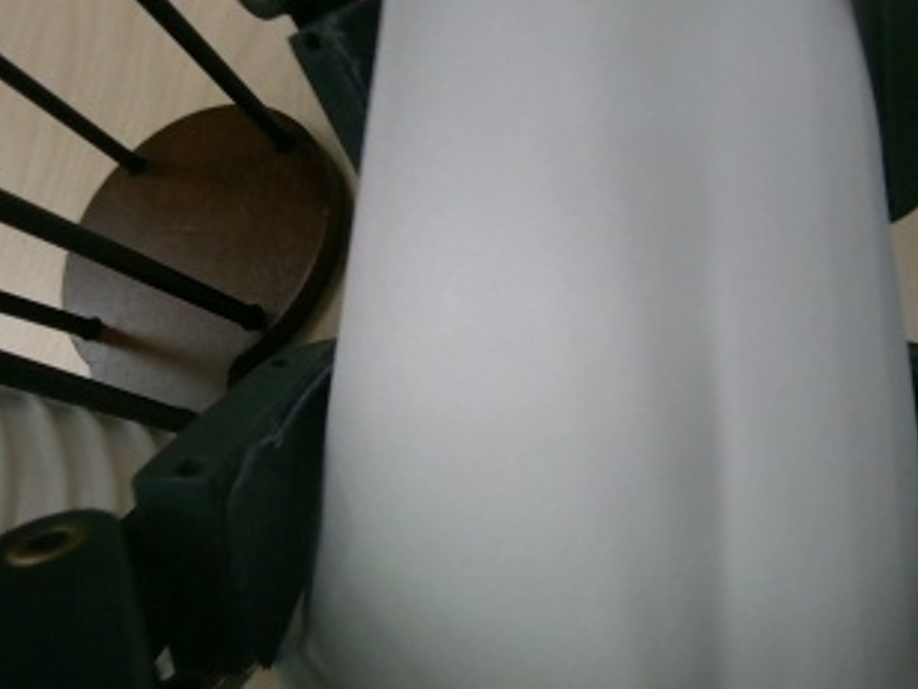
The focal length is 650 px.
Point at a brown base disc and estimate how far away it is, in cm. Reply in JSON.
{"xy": [236, 207], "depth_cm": 22.0}
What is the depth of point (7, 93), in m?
0.30
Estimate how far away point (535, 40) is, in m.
0.06
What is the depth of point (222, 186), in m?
0.23
